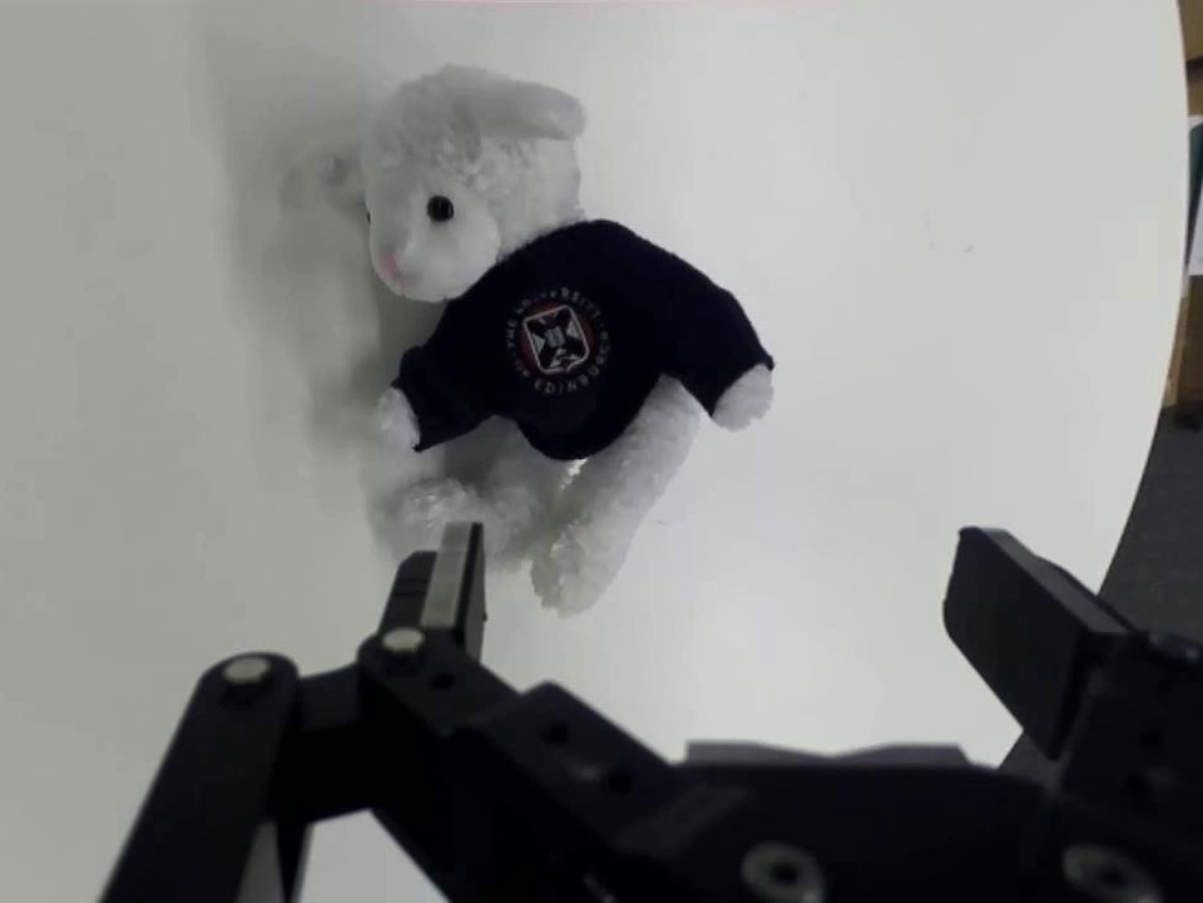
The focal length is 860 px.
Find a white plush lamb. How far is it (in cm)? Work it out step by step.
Location: (592, 340)
Opposite edges: (360, 144), (649, 509)
Span in the image = sqrt((649 - 360)^2 + (509 - 144)^2) = 466 px
True span: about 23.7 cm
Distance = focal length * true span / span in the image = 860 * 23.7 / 466 = 43.7 cm
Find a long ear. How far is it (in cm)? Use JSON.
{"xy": [514, 108], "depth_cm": 36.3}
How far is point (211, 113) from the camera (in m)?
0.44
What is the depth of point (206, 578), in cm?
49.1
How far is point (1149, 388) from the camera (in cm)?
74.1
